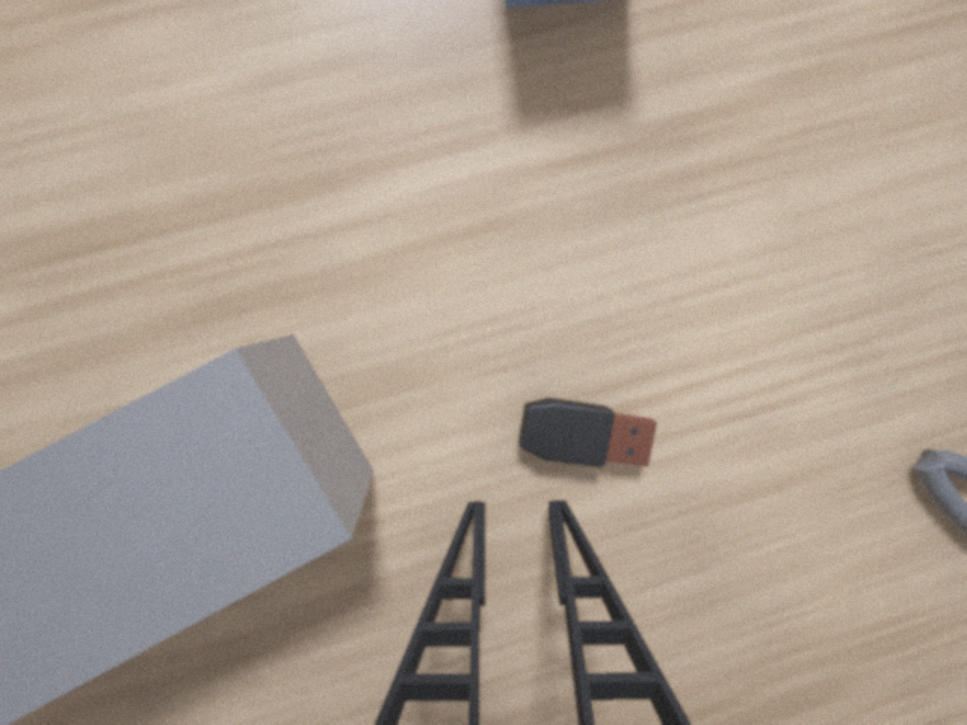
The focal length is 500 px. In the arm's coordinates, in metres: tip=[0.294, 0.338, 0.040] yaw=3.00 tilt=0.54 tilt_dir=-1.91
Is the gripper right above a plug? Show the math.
Plug: pixel (585, 434)
Going straight down, the gripper lands at: (514, 499)
Offset right in the image ~ 0.017 m
Offset up in the image ~ 0.019 m
Image right, in the arm's axes = (cos(yaw), sin(yaw)) = (cos(3.00), sin(3.00)) = (-0.990, 0.141)
Image up, in the arm's axes = (-sin(yaw), cos(yaw)) = (-0.141, -0.990)
Move = offset right * image right + offset up * image up = 0.017 * (-0.990, 0.141) + 0.019 * (-0.141, -0.990) = (-0.020, -0.016) m
New position = tip + move = (0.294, 0.338) + (-0.020, -0.016) = (0.274, 0.322) m
Length of the move = sqrt((-0.020)**2 + (-0.016)**2) = 0.026 m
Lined up (within 0.02 m)? 0.026 >= 0.02, so no
